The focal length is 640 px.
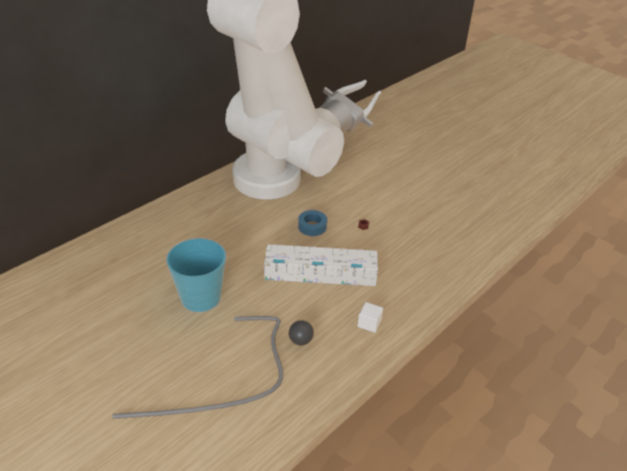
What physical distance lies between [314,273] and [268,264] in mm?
77

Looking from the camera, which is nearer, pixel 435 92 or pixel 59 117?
pixel 59 117

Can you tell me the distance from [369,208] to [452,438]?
0.757m

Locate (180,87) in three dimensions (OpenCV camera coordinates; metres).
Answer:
(-0.264, -0.295, 1.285)

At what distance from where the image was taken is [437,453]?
1.603 m

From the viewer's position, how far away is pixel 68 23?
3.472ft

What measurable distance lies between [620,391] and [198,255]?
1.353 meters

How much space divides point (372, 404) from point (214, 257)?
2.876ft

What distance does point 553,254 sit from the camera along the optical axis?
220.4cm

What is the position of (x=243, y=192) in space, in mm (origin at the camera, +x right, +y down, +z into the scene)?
(-135, -83, 1232)

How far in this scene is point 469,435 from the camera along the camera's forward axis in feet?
5.395

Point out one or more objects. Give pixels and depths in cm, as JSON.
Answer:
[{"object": "cup", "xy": [198, 264], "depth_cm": 102.3}, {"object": "ball", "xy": [300, 333], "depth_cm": 93.1}, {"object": "block", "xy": [369, 317], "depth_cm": 96.5}]

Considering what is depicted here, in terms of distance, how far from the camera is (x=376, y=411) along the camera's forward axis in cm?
169.5

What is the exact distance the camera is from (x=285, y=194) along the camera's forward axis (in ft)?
4.040

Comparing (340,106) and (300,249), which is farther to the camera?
(340,106)

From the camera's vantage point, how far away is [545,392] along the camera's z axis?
5.753 feet

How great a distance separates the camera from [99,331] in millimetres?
967

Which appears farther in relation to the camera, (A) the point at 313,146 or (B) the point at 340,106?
(B) the point at 340,106
